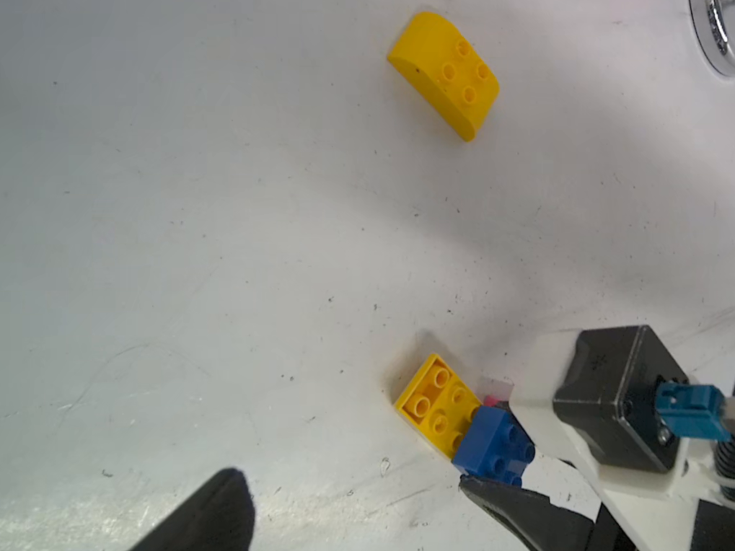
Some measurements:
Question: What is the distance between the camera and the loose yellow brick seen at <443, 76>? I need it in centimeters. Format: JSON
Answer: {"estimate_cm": 24.1}

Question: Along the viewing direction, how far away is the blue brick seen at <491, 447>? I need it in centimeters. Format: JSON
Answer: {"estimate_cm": 25.0}

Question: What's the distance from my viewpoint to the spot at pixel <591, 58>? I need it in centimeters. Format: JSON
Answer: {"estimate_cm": 32.1}

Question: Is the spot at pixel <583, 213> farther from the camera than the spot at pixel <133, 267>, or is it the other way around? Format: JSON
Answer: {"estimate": "spot at pixel <583, 213>"}

